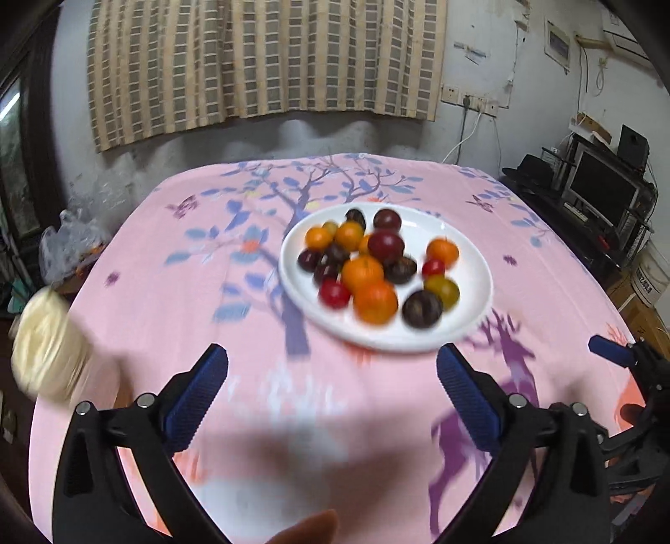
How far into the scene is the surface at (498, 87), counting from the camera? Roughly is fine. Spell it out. Thirty inches
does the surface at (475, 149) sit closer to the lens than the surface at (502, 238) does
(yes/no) No
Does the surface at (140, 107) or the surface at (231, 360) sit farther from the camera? The surface at (140, 107)
